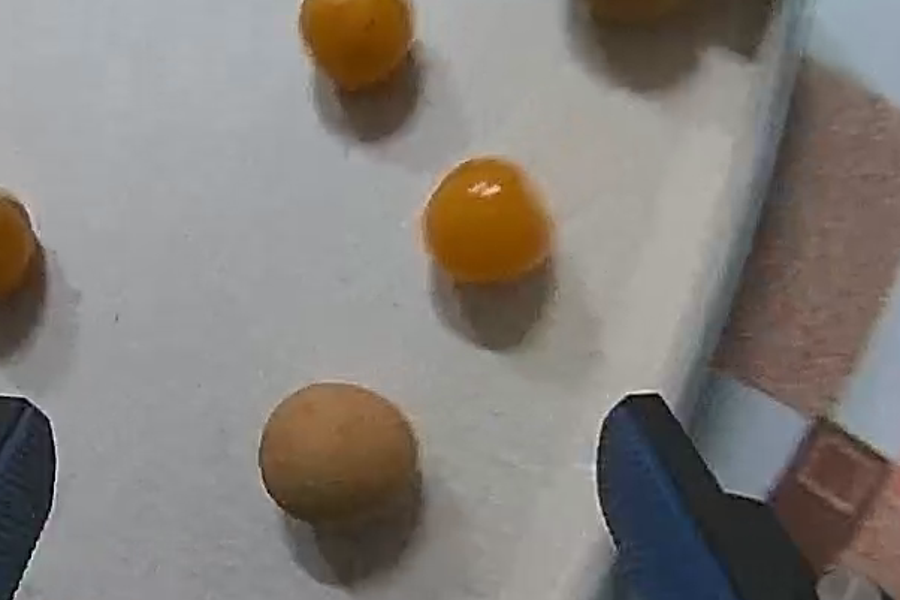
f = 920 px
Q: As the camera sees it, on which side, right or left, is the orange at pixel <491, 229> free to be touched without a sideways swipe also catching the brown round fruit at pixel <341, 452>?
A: right
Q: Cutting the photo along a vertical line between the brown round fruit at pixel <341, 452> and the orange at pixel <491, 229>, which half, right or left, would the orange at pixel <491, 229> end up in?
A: right
